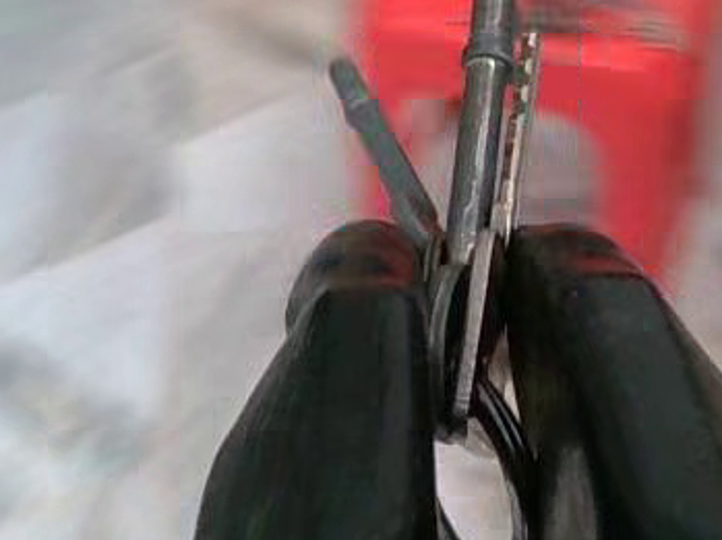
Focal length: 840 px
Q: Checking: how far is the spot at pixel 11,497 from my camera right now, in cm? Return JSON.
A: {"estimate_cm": 94.6}
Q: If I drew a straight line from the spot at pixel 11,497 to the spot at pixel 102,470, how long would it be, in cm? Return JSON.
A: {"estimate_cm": 9.9}
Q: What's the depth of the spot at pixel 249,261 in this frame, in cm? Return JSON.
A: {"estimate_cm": 105.4}
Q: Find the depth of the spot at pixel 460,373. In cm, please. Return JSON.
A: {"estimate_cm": 8.4}
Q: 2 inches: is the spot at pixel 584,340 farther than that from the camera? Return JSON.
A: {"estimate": true}
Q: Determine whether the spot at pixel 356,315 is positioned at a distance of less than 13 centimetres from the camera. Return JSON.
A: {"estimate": true}
